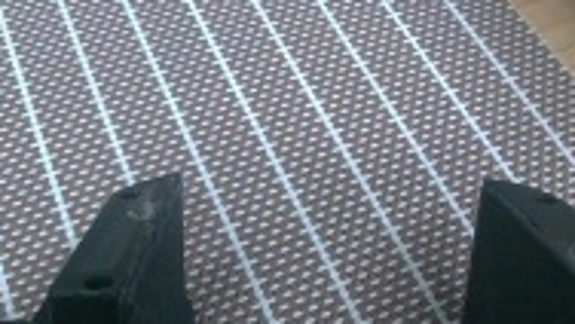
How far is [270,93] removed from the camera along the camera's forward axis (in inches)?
5.18

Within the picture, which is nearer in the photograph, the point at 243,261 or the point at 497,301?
the point at 497,301

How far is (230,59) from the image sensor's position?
0.446 ft

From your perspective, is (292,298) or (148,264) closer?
(148,264)

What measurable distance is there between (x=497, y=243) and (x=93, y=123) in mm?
77

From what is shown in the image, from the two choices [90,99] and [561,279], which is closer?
[561,279]

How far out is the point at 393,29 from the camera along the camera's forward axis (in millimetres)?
142

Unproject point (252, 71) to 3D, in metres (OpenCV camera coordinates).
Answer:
(-0.007, -0.018, 0.134)

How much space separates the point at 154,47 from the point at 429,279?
7.2cm

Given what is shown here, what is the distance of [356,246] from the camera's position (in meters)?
0.113

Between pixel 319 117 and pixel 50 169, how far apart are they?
51mm

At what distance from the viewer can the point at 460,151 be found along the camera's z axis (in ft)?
0.410

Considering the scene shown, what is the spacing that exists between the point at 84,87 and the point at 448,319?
8.1 centimetres

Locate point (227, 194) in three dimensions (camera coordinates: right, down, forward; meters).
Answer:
(-0.011, 0.006, 0.118)

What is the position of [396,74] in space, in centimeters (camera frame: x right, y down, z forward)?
(2.2, -1.7, 13.5)

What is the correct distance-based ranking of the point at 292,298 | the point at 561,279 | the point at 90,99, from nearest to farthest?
the point at 561,279 → the point at 292,298 → the point at 90,99

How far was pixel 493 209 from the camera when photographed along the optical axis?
8.8cm

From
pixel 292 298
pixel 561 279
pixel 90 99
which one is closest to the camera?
pixel 561 279

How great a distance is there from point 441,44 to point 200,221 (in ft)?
0.208

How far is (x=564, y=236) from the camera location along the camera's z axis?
0.078 metres

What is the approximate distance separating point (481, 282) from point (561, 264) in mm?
20

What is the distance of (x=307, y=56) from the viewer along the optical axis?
0.450ft

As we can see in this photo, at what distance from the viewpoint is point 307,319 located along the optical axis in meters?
0.106
